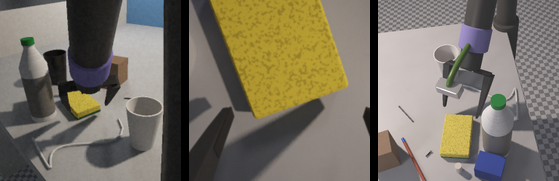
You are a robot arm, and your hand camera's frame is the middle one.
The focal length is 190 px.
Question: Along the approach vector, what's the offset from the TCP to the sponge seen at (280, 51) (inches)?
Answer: 1.1 inches.

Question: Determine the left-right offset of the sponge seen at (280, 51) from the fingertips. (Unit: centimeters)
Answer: About 1.3 centimeters to the left.

